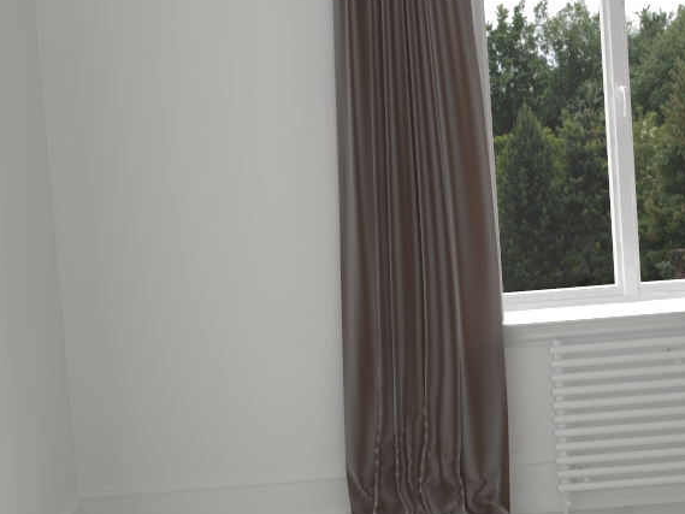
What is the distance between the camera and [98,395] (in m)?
3.65

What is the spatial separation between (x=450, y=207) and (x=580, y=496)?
1.13m

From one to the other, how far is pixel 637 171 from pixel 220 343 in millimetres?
1724

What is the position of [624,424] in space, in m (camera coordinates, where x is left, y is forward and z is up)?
(-0.96, 3.73, -0.57)

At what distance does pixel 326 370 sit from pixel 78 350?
87cm

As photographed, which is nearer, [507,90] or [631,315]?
[631,315]

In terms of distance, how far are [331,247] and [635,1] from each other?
1524 mm

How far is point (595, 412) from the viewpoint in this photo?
382 centimetres

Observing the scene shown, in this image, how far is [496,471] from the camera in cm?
365

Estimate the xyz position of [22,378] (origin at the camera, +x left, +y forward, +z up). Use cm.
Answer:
(90, 293, -34)

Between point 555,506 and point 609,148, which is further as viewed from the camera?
point 609,148

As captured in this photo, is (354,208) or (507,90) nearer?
(354,208)

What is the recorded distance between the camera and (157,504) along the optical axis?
3686mm

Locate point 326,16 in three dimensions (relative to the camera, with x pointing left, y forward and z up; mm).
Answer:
(55, 3670, 823)

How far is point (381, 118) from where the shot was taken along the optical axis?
3.60m

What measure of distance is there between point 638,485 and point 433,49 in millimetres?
1637

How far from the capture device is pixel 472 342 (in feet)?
11.8

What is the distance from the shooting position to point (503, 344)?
12.0 ft

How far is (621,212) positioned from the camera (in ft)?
13.5

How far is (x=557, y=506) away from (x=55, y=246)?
1970 mm

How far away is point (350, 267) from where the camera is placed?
364 cm
